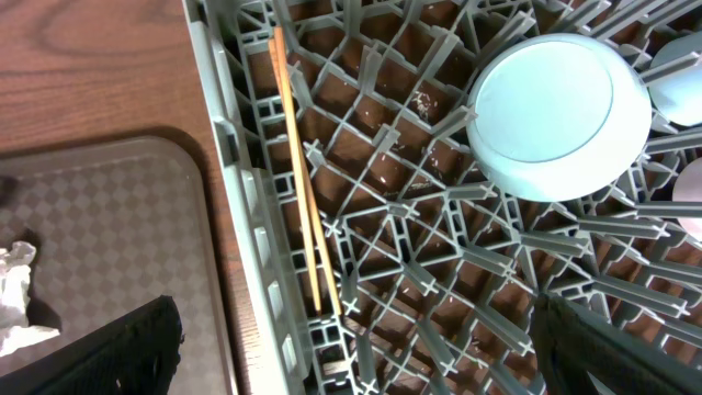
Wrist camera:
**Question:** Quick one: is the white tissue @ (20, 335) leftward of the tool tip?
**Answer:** Yes.

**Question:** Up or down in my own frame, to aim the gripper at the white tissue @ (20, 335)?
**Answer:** Down.

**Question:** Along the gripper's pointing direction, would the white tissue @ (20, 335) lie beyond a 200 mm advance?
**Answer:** No.

